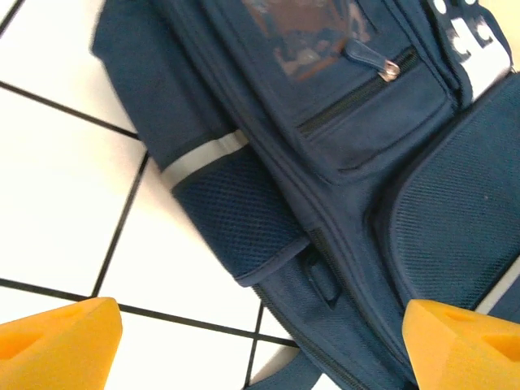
> Tell me: which way should the gripper move sideways to avoid the bag located at <360, 195>, left or right?
left
> If the gripper wants to steer clear of the strap located at <301, 374>, which way should it move laterally?
left
> To put the strap located at <301, 374> at the bag located at <360, 195>, which way in the frame must it move? Answer with up or down.
up
> Is advancing the gripper 4 cm enough to take its fingertips past the strap located at <301, 374>?
no
> Suppose the gripper extends 5.5 cm forward. Do the fingertips end up short of the point level with the bag located at <360, 195>?
yes
